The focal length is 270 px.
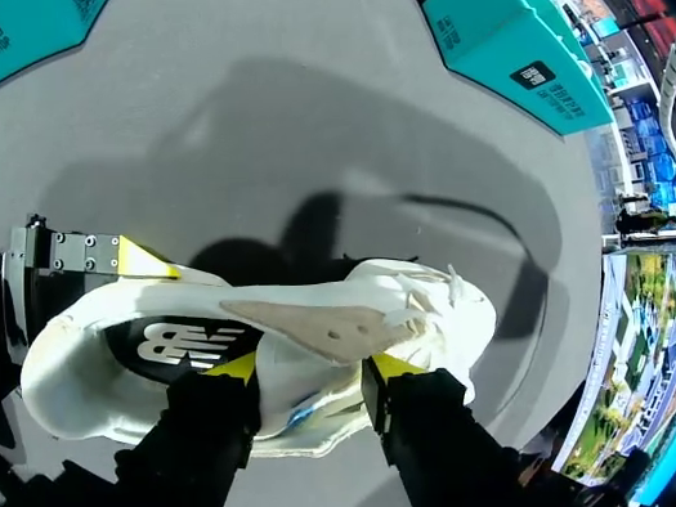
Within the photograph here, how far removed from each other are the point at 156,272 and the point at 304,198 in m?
0.112

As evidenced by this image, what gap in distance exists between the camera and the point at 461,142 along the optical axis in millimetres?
252

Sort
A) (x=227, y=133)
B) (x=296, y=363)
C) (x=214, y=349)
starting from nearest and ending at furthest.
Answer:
(x=296, y=363) < (x=214, y=349) < (x=227, y=133)

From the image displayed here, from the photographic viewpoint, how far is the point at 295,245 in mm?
188

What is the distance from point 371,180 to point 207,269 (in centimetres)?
13.9

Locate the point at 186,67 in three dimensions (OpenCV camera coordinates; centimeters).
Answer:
(-11.7, -15.0, 15.6)

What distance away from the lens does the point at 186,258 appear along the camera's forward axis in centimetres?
16.1

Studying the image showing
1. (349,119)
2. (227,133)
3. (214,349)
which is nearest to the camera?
(214,349)

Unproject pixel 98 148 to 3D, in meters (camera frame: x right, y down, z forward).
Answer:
(-0.175, -0.080, 0.133)

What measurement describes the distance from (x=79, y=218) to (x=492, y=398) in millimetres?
468

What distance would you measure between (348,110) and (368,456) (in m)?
0.316

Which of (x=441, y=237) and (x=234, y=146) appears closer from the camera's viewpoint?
(x=234, y=146)

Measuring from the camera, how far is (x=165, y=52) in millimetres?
147

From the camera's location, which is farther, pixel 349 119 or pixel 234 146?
pixel 349 119

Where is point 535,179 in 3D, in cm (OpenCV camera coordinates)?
(29.1, -10.6, 31.3)

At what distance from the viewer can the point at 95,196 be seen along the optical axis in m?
0.134

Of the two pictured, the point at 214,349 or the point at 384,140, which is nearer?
the point at 214,349

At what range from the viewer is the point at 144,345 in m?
0.112

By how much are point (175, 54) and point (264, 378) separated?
24.5 centimetres

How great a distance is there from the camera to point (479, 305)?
17.1 cm

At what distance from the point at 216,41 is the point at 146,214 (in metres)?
0.159

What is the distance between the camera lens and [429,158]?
234 millimetres

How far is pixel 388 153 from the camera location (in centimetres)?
21.7
